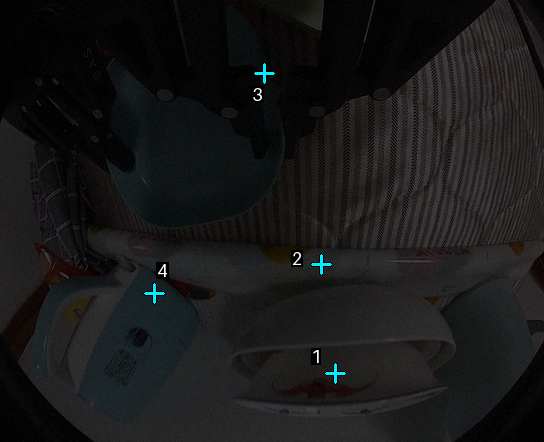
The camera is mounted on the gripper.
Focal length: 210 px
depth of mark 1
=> 8.3 cm
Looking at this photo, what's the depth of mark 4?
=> 19.2 cm
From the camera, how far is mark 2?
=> 14.1 cm
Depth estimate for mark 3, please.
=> 9.4 cm
